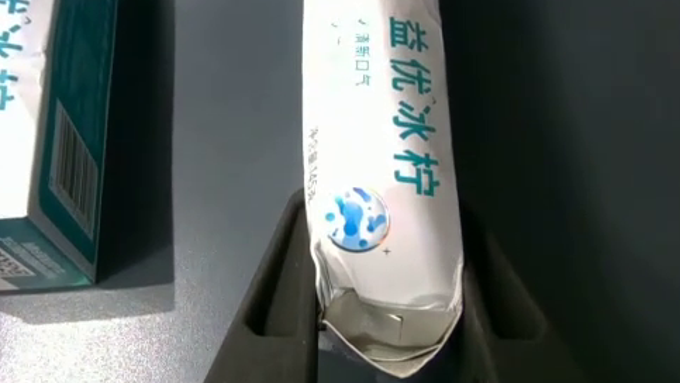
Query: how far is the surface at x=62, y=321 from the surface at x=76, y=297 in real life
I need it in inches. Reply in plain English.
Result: It's about 0.3 inches.
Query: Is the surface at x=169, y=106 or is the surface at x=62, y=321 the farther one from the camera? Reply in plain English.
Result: Probably the surface at x=169, y=106.
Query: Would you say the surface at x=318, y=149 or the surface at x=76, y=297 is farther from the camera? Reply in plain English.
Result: The surface at x=76, y=297 is the more distant one.
